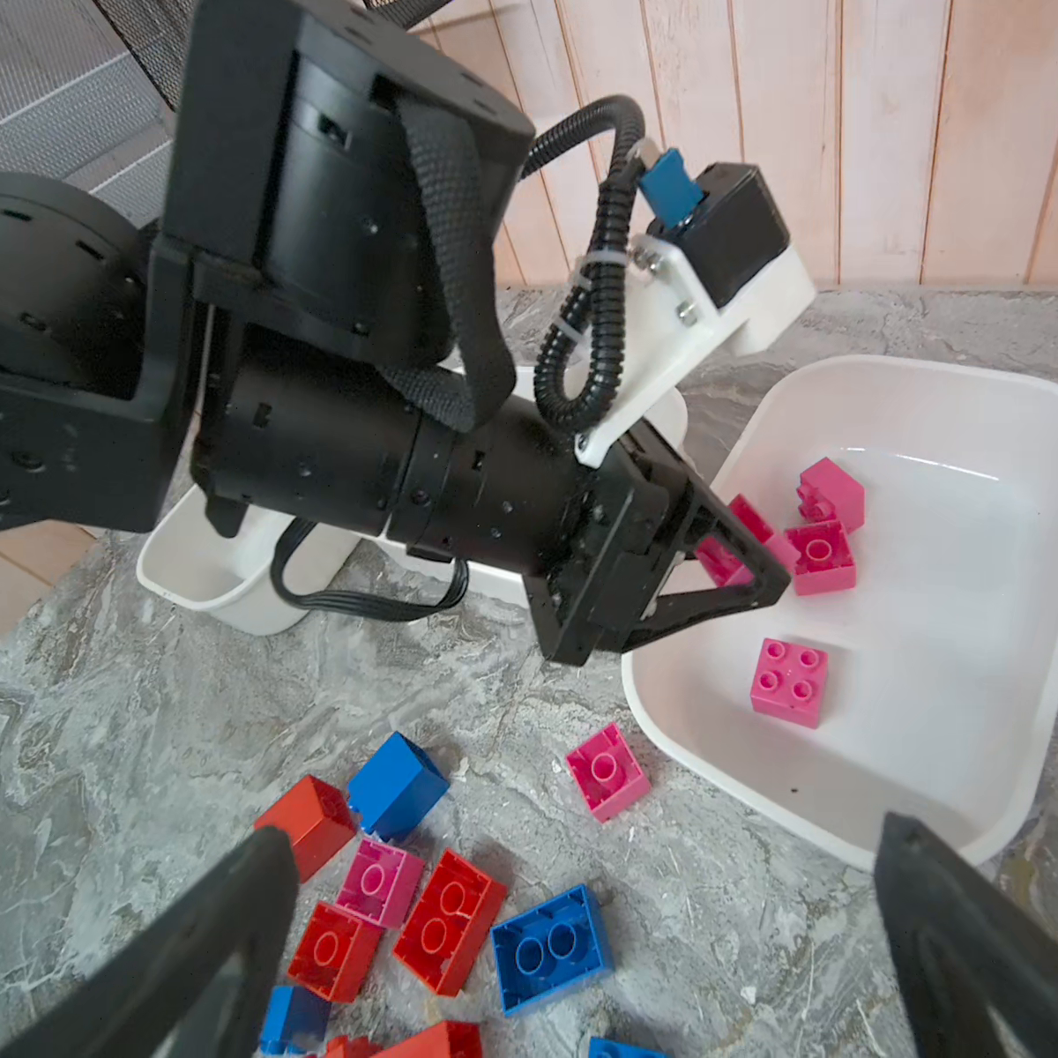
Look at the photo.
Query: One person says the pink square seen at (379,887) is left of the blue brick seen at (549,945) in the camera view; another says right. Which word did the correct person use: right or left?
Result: left
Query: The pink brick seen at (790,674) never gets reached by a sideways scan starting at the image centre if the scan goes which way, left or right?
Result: left
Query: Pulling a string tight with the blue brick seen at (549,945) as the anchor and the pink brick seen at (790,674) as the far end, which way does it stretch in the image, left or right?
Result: right
